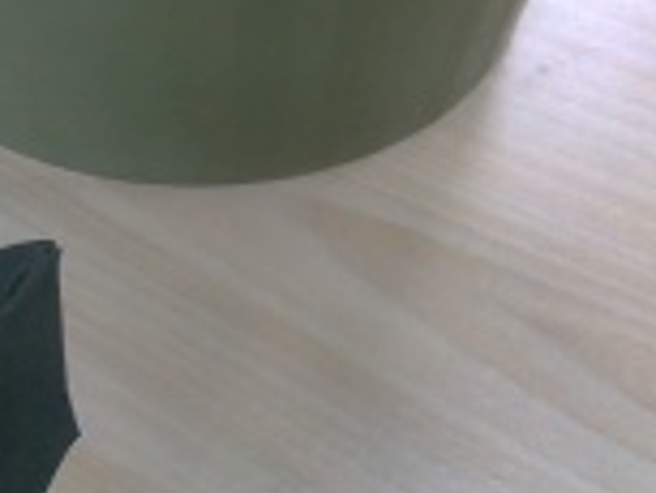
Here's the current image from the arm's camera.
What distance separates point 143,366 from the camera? 169 mm
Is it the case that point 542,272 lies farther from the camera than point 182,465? yep
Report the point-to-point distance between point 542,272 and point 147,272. 78 mm
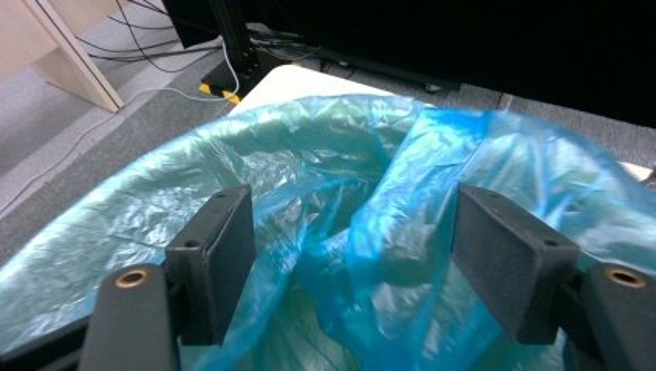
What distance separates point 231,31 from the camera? 1325 mm
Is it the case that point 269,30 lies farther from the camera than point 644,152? yep
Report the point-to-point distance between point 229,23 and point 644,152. 1502 mm
